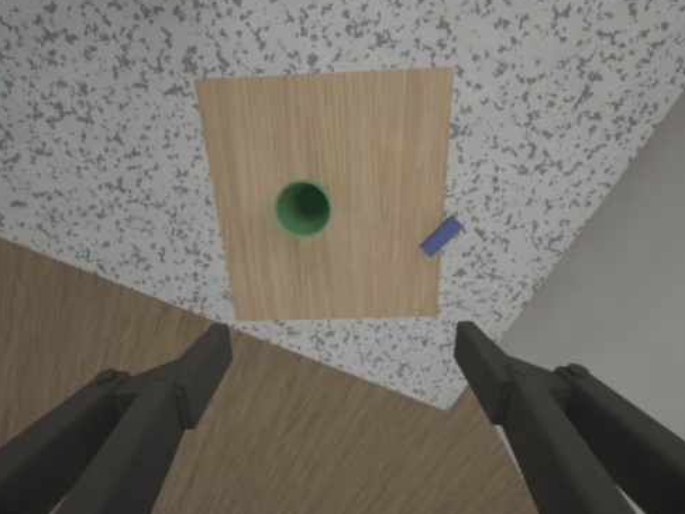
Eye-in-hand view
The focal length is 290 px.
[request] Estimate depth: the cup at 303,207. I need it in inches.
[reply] 16.9 inches or so.
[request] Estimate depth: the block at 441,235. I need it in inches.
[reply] 16.9 inches or so.
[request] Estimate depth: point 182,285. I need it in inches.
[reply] 19.0 inches or so.
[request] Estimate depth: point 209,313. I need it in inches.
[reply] 19.6 inches or so.
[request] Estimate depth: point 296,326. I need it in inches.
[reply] 19.7 inches or so.
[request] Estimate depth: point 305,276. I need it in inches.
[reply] 18.5 inches or so.
